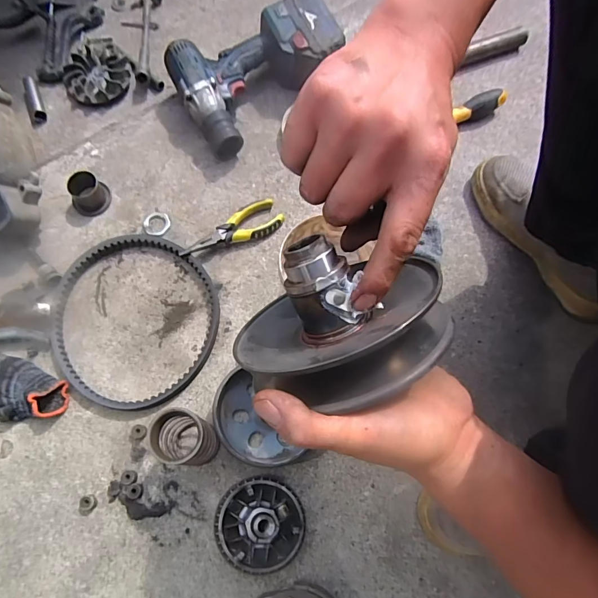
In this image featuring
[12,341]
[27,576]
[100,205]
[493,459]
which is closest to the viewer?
[493,459]

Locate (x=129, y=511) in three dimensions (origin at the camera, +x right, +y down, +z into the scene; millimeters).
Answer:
(-209, 263, 445)

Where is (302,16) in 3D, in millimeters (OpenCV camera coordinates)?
(2, -402, 657)

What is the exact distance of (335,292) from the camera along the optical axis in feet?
0.82

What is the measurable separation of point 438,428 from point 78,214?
59.6 cm

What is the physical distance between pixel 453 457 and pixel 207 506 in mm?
342

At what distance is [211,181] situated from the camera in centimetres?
64.5

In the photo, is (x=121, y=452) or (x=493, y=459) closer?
(x=493, y=459)

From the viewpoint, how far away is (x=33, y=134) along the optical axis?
65.7 cm

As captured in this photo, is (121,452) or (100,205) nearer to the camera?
(121,452)

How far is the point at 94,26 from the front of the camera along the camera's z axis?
73.2 cm

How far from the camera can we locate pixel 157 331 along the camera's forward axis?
0.54 m

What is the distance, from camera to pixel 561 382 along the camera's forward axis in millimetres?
530

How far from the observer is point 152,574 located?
418 millimetres

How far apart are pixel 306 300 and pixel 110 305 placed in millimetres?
408

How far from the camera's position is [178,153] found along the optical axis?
658mm

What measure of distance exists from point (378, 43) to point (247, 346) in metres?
0.19

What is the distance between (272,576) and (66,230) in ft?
1.83

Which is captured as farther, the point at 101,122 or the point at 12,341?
the point at 101,122

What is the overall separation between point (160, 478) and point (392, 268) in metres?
0.40

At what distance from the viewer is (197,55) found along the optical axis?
641 millimetres

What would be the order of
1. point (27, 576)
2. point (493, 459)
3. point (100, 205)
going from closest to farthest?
point (493, 459), point (27, 576), point (100, 205)

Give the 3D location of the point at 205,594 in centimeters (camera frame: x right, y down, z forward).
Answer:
(-10.8, 34.4, 41.2)
